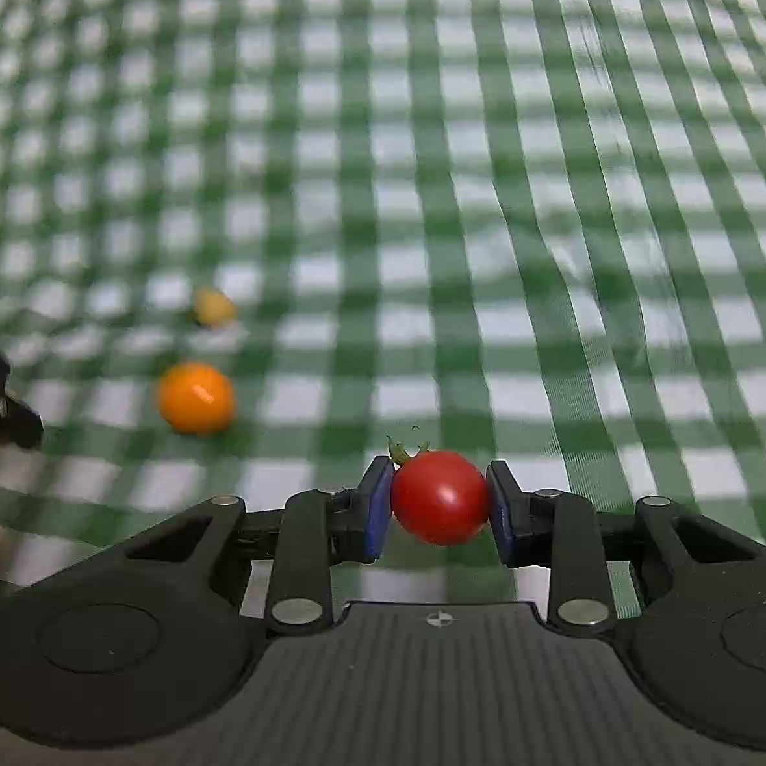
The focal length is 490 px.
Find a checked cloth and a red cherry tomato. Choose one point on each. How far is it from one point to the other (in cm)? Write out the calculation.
Checked cloth: pixel (577, 212), depth: about 31.0 cm
Red cherry tomato: pixel (438, 496), depth: about 11.4 cm
Gap in the image plane: about 16.1 cm
Depth gap = 31.0 - 11.4 = 19.6 cm
Total distance = sqrt(gap in the image plane^2 + depth gap^2) = sqrt(16.1^2 + 19.6^2) = 25.4 cm
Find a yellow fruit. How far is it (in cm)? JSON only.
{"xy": [214, 306], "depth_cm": 25.9}
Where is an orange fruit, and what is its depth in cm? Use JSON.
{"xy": [196, 398], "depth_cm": 18.2}
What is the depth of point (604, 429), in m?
0.200
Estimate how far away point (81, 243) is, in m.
0.293
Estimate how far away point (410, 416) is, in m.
0.208
